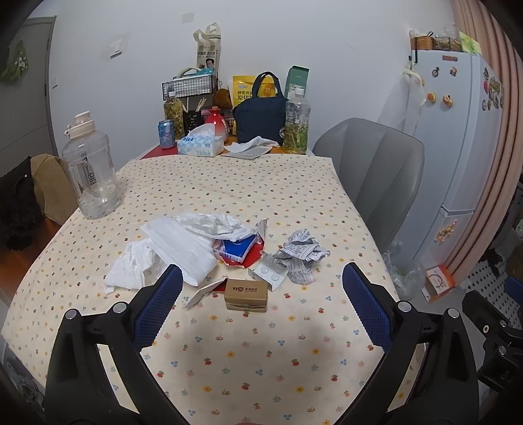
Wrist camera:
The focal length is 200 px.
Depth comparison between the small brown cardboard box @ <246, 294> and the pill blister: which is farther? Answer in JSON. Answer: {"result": "pill blister"}
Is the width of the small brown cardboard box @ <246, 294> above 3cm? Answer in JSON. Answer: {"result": true}
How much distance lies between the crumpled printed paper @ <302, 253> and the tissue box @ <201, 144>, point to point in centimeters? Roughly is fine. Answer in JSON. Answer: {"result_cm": 50}
